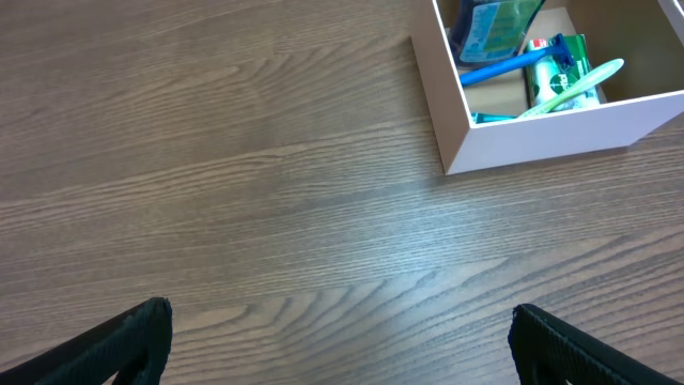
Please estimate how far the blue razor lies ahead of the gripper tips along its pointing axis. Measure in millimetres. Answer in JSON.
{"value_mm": 303}
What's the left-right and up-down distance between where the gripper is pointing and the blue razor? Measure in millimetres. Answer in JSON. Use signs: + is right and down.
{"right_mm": 215, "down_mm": -50}
